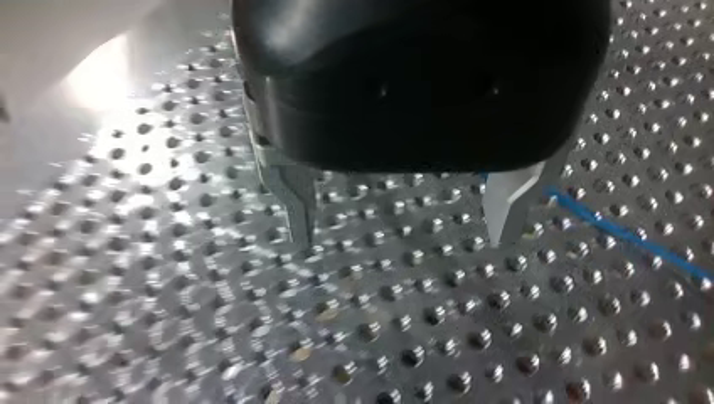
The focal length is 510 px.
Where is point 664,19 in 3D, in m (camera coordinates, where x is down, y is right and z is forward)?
(-0.120, 0.183, 0.310)

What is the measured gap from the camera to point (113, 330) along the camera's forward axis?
215 millimetres

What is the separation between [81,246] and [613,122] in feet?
0.881

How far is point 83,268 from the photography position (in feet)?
0.760

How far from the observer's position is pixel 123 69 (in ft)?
0.993

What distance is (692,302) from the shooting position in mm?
212

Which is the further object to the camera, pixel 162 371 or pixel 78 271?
pixel 78 271

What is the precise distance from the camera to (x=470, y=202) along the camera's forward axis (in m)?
0.242

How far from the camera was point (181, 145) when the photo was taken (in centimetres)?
26.9

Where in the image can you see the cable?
(628,236)

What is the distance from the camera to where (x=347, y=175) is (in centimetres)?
25.4

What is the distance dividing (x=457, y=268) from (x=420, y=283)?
1.8cm

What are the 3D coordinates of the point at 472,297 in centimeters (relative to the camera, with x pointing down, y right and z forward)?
(3.4, 4.6, 21.7)

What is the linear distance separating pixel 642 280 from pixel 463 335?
81mm

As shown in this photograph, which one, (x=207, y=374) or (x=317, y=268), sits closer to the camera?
(x=207, y=374)

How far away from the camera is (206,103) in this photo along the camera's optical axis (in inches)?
11.23

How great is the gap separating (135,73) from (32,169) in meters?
0.079

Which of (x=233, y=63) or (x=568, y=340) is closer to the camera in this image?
(x=568, y=340)
